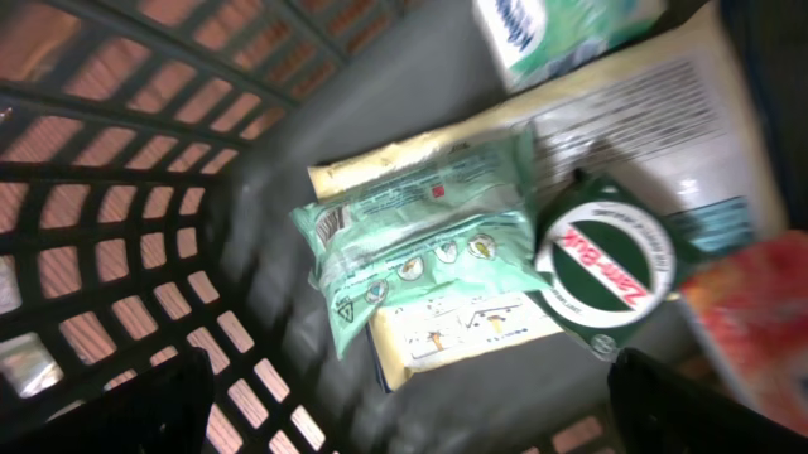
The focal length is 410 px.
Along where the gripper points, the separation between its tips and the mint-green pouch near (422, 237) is 0.09 meters.
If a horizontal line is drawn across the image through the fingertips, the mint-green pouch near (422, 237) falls above it.
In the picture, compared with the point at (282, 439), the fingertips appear higher.
